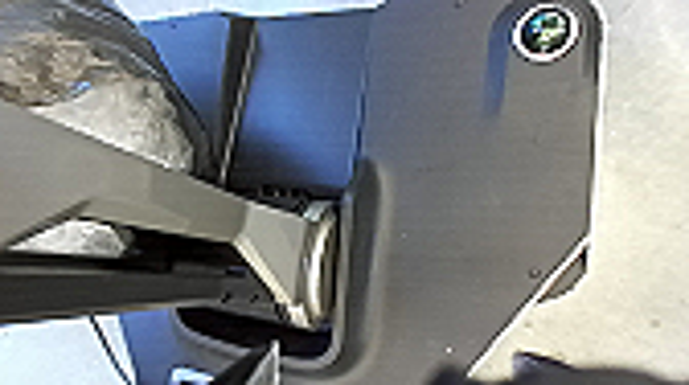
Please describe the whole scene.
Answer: A grey angular arm reaches in from the left and ends in a rounded metallic part beside a dark recess in a large grey panel. The panel has a round badge with a light rim in its upper right corner, and there is a blue area behind the arm. A clear, shiny item is at the upper left, and a pale surface shows on the right.
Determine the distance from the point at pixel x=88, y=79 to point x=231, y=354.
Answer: Roughly 29.8 centimeters.
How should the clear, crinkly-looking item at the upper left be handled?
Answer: Gently, with a light grip.
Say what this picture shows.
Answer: It shows a blurry close view of a grey mechanical arm over a grey panel with a round badge, with a blue area and a shiny clear item nearby.
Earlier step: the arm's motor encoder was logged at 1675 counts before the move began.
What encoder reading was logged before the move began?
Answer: 1675 counts
